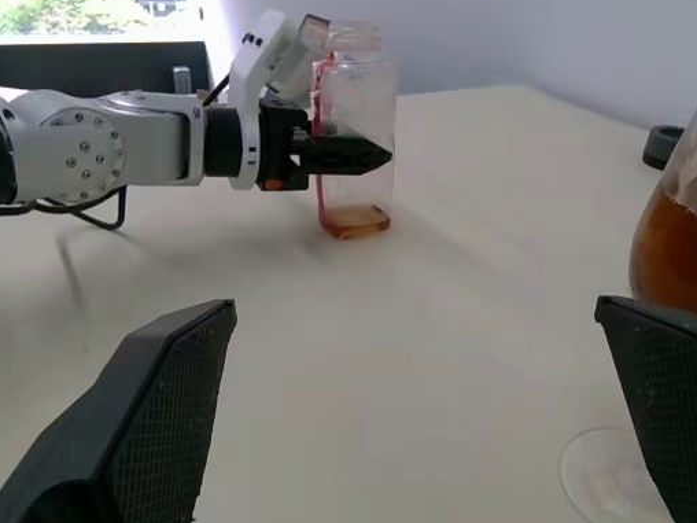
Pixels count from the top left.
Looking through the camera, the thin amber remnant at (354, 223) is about 44.3 centimeters away.
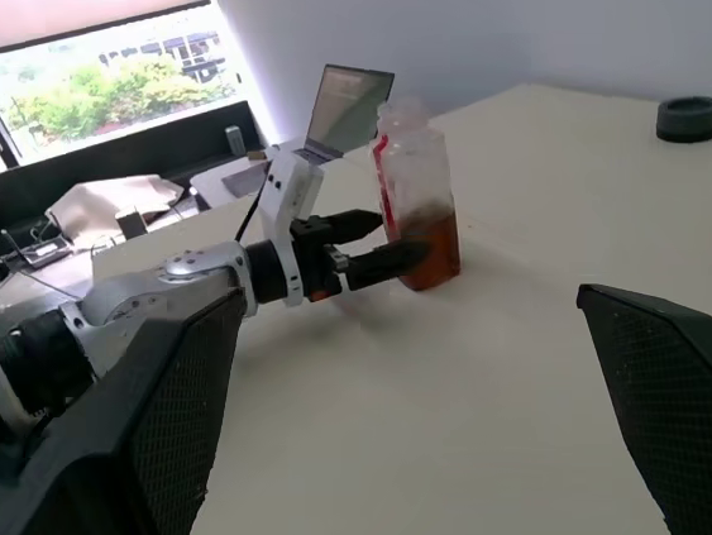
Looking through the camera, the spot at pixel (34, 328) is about 31.7 centimeters away.
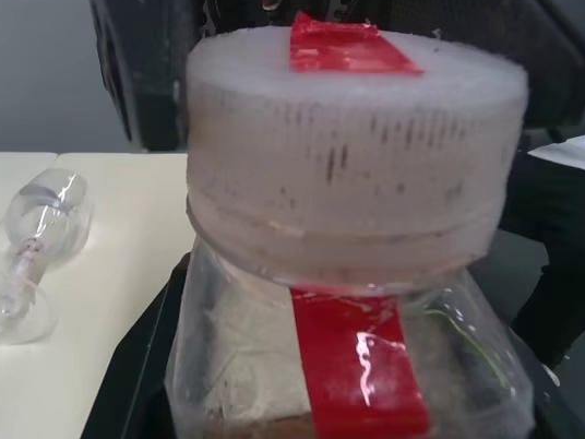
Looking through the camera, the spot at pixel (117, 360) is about 6.4 centimeters away.
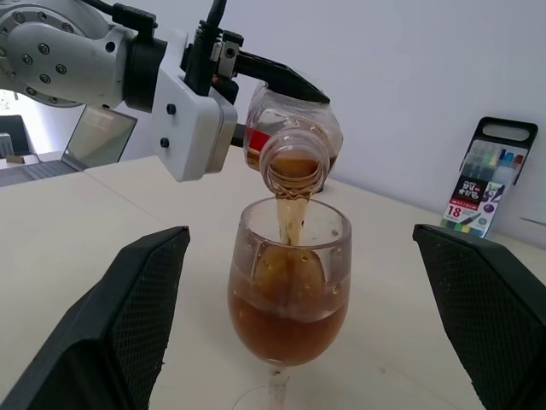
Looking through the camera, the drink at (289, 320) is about 16.2 centimeters away.
